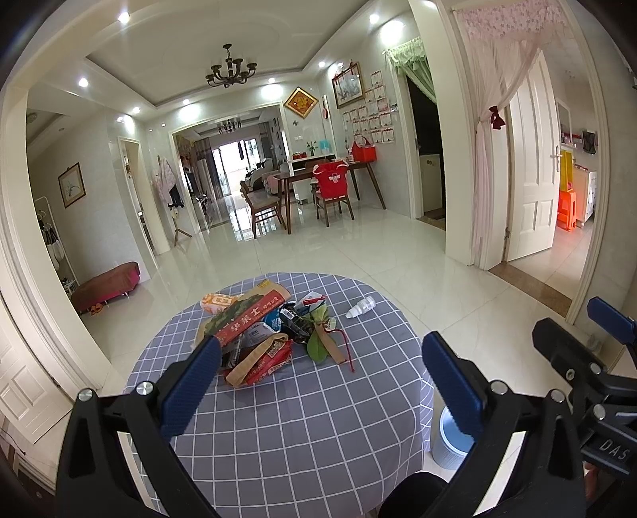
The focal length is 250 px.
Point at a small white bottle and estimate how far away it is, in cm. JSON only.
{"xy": [360, 308], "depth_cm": 42.3}
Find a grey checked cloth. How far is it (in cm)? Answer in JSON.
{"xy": [303, 422], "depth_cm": 25.8}
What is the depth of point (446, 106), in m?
1.298
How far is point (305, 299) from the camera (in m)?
0.497
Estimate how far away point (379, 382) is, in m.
0.295
